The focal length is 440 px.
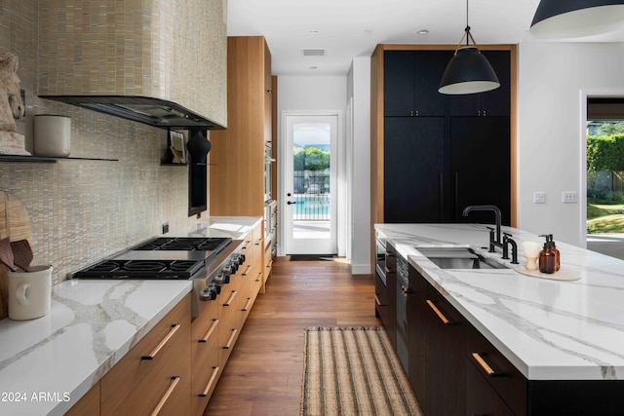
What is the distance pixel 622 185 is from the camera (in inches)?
201

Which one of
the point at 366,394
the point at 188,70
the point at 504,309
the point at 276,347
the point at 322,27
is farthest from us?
the point at 322,27

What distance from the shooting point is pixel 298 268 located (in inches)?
239

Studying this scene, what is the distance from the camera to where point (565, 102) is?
4957 millimetres

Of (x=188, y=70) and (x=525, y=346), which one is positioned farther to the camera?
(x=188, y=70)

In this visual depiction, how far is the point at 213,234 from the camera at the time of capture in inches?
127

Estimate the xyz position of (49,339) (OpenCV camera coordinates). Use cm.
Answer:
(-72, 36, 120)

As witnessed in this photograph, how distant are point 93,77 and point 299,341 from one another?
2.42m

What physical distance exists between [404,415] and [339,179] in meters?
4.70

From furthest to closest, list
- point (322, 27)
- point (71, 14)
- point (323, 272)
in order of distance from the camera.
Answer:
point (323, 272), point (322, 27), point (71, 14)

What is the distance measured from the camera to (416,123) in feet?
16.4

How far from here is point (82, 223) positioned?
2025mm

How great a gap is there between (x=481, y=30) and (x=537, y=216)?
2156 millimetres

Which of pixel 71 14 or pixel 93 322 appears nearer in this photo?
pixel 93 322

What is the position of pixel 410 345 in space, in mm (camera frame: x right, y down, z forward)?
(559, 776, 2494)

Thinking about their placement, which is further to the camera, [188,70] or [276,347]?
[276,347]

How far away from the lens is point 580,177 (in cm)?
497

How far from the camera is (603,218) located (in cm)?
516

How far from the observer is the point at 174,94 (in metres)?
1.94

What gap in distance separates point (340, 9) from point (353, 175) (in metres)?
2.23

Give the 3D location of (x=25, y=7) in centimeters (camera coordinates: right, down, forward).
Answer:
(-110, -77, 170)

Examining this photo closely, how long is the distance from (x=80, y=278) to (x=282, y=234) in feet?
16.6

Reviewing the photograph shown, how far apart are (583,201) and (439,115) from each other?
1.90m
